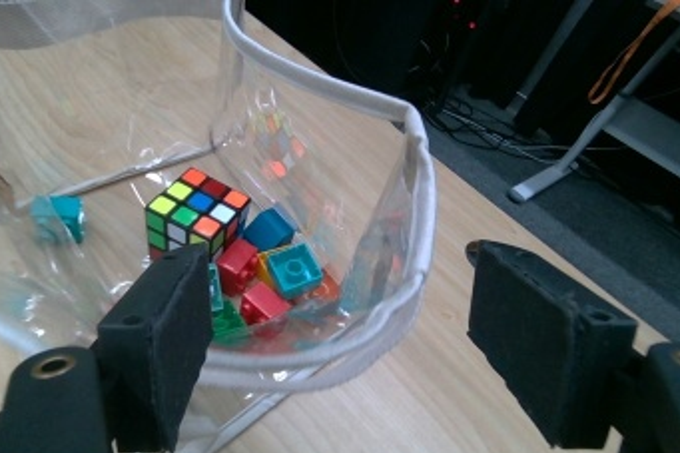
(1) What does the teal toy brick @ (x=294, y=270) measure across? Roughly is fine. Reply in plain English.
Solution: Side to side, the width of the teal toy brick @ (x=294, y=270) is about 35 millimetres.
